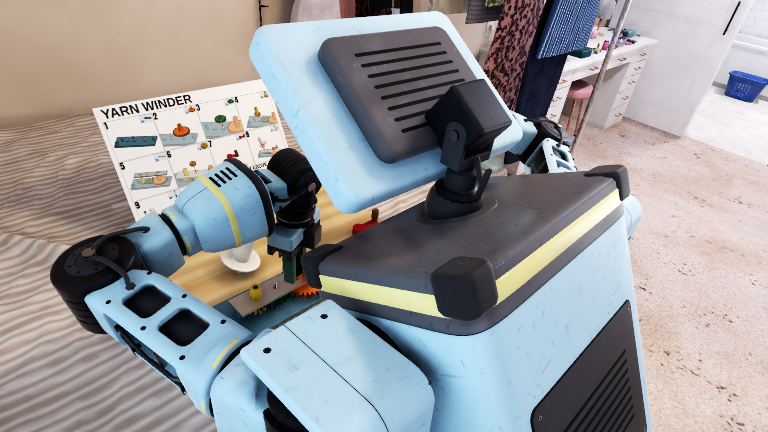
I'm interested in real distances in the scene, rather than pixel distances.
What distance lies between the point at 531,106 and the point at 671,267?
1.262 meters

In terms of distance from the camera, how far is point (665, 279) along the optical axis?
254.2 centimetres

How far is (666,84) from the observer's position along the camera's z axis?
423.7 centimetres

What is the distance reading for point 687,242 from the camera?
2871mm

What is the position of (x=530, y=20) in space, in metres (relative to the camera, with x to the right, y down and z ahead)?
(0.697, -0.931, 2.257)

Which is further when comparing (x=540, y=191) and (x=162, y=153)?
(x=162, y=153)

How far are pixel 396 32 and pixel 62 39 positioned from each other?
1433 millimetres

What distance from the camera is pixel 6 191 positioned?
3.770 ft

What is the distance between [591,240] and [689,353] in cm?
204.5

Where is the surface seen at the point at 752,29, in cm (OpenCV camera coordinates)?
(468.5, -237.1, 602.7)

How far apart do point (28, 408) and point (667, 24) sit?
4.893m

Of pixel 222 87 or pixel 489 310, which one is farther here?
pixel 222 87

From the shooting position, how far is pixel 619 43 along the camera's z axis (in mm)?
3673

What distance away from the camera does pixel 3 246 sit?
977 millimetres

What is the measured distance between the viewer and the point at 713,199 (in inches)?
133.06

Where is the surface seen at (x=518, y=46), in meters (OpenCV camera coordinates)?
(0.649, -0.817, 2.286)

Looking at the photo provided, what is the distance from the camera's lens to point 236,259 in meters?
0.970

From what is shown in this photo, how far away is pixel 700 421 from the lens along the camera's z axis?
1.825 metres

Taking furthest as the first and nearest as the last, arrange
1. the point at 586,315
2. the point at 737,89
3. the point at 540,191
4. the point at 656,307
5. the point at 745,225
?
the point at 737,89
the point at 745,225
the point at 656,307
the point at 540,191
the point at 586,315

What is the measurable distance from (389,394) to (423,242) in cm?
16.3

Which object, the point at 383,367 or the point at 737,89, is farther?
the point at 737,89

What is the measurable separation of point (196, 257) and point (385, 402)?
76.2 cm

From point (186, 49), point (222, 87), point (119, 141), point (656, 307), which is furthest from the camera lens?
point (656, 307)
